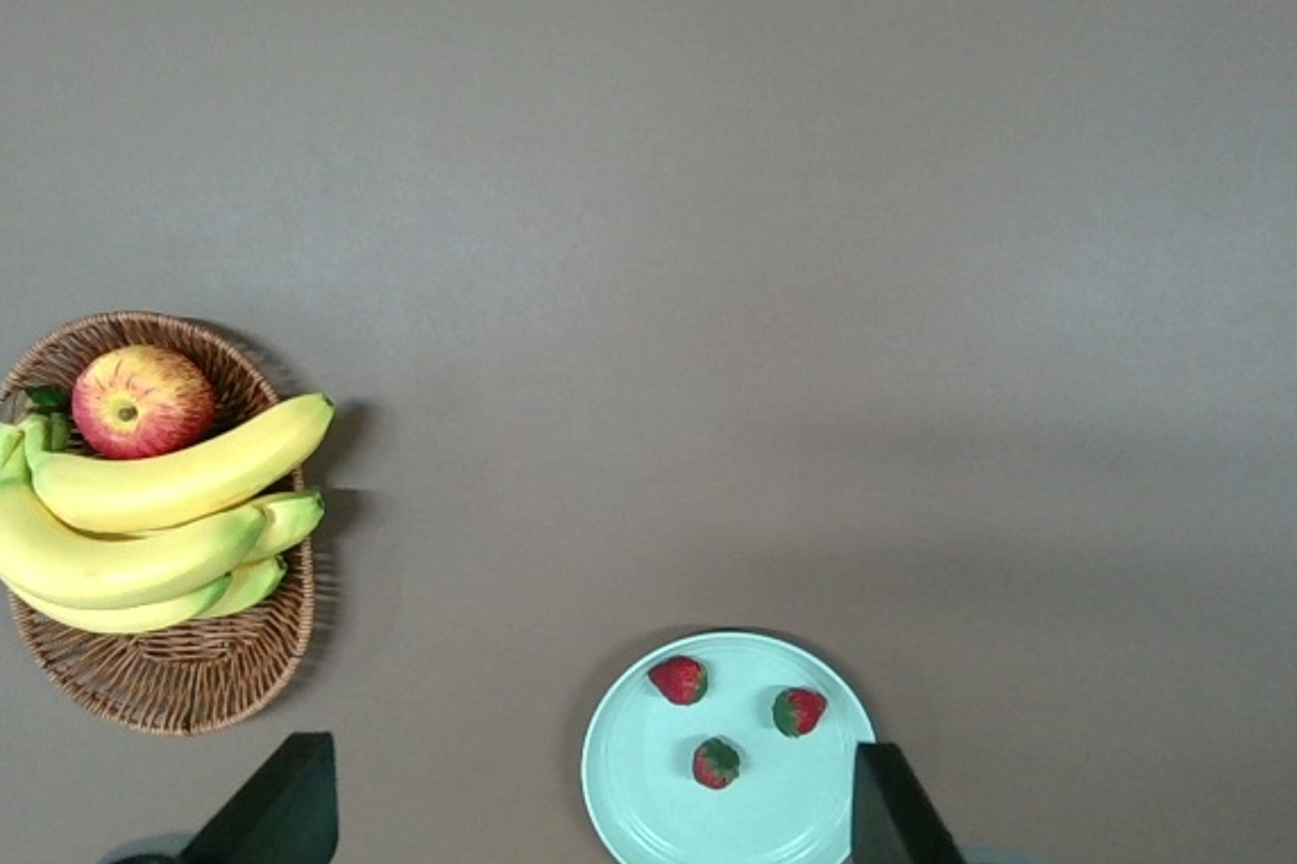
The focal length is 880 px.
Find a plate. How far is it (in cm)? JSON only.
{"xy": [751, 844], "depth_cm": 61.5}
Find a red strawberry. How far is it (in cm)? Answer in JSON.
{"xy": [681, 676], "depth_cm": 57.8}
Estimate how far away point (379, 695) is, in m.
0.61
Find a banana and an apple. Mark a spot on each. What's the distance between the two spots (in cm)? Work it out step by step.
Banana: pixel (173, 488), depth: about 50.4 cm
Apple: pixel (141, 402), depth: about 51.5 cm
Offset in the image plane: about 5.6 cm
Depth offset = 51.5 - 50.4 = 1.1 cm
Total distance = sqrt(offset in the image plane^2 + depth offset^2) = sqrt(5.6^2 + 1.1^2) = 5.7 cm
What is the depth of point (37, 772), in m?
0.63
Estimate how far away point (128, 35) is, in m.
0.55
